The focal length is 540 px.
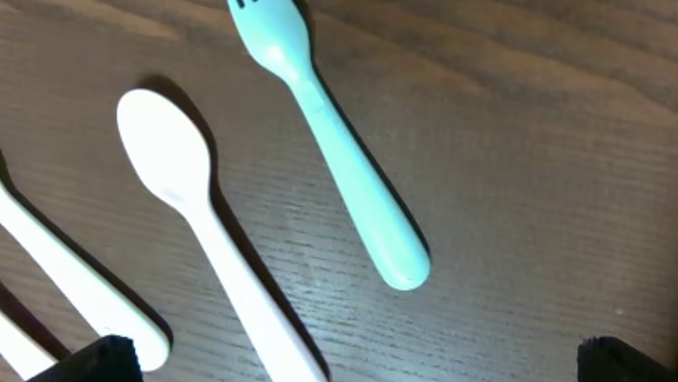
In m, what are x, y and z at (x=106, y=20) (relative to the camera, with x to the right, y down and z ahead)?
(-0.101, -0.074, 0.235)

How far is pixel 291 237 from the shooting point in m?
0.242

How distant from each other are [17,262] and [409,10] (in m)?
0.211

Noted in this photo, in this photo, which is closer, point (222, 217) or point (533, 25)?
point (533, 25)

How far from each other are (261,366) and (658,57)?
0.718 ft

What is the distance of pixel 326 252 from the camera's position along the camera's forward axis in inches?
9.53

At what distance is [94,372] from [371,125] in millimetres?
166

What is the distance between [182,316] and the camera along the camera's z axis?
0.826 ft

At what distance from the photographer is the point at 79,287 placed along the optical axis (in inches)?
9.78

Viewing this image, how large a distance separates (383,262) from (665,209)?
4.84 inches

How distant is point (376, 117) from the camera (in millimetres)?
232

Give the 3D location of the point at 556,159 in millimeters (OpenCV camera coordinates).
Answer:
(93, -14, 228)

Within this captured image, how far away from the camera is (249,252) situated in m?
0.245

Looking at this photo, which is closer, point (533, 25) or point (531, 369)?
point (533, 25)

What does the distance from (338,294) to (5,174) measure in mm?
161

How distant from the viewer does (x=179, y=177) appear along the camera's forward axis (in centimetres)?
23.4

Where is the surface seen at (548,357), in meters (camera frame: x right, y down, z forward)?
(0.094, 0.074, 0.241)

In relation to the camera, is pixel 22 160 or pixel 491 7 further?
pixel 22 160

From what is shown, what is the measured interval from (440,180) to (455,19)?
68mm

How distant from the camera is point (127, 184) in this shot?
0.803ft

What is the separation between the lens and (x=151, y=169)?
23.4 cm
